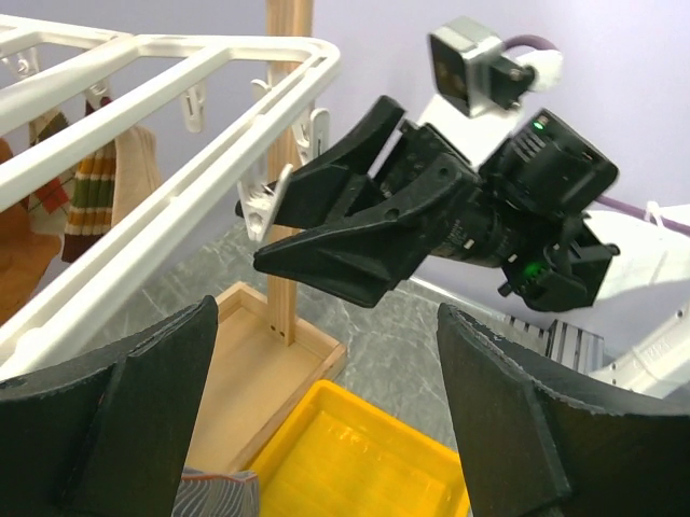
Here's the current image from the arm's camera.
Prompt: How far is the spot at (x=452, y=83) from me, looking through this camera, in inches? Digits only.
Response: 9.6

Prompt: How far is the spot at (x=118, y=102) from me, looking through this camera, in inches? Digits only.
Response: 8.7

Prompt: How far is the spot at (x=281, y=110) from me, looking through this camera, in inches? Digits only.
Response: 8.5

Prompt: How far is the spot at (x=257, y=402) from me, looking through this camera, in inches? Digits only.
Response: 24.8

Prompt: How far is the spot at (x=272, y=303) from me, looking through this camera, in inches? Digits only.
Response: 26.8

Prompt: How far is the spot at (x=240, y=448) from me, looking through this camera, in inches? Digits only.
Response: 22.7

